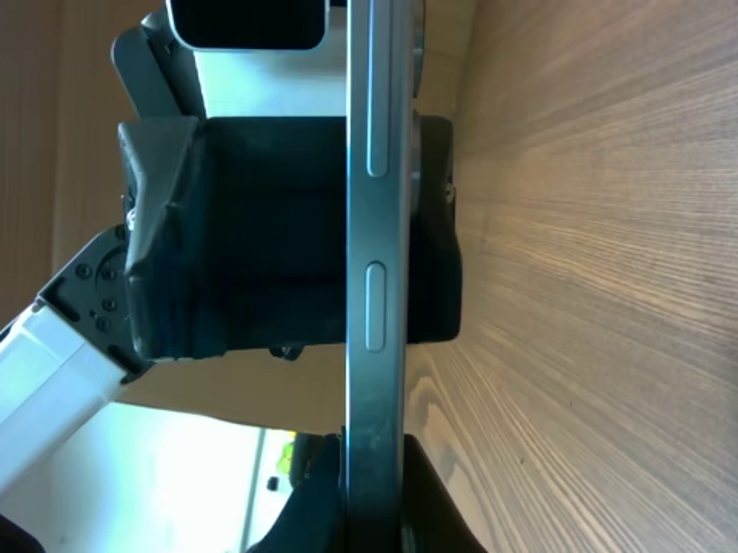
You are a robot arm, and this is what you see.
the spot at pixel (462, 370)–the spot at pixel (724, 437) distance (cm): 35.6
the spot at pixel (474, 254)–the spot at pixel (146, 478) distance (cm): 278.5
the spot at pixel (474, 458)–the spot at pixel (532, 88) distance (cm): 38.7
less depth (the spot at pixel (724, 437) vs the spot at pixel (462, 370)): spot at pixel (724, 437)
the spot at pixel (146, 478) camera depth (cm): 275.3
camera proximity the spot at pixel (474, 254) vs the spot at pixel (532, 88): spot at pixel (532, 88)
the spot at pixel (474, 458) camera depth (cm): 50.6
